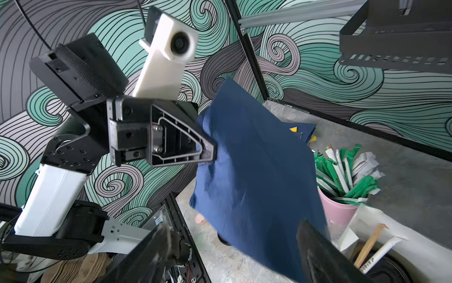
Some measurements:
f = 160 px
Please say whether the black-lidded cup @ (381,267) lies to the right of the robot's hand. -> Yes
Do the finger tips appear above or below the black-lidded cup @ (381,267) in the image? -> Above
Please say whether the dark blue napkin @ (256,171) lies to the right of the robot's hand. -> Yes
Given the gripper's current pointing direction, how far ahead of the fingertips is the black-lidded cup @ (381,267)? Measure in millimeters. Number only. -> 92
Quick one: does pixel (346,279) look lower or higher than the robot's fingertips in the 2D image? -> Lower
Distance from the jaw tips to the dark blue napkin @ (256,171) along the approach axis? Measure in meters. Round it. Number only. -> 0.05
